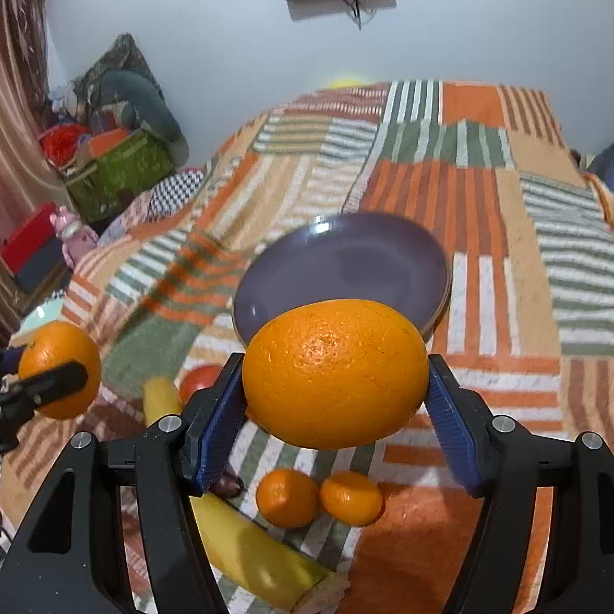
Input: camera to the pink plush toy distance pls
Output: 74.3 cm
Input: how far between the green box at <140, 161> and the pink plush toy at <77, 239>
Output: 72.3 cm
